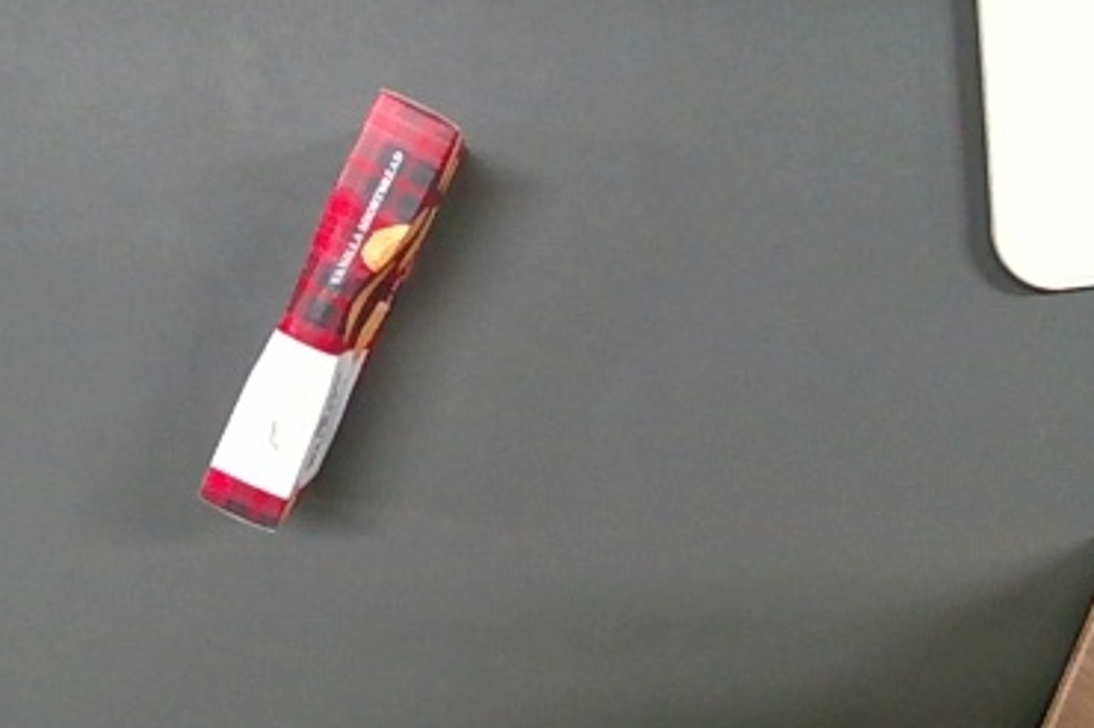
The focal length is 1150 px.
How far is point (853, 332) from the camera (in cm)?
62.0
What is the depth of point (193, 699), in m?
0.659
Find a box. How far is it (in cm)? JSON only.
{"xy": [338, 306], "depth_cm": 52.6}
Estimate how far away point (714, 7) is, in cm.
59.9
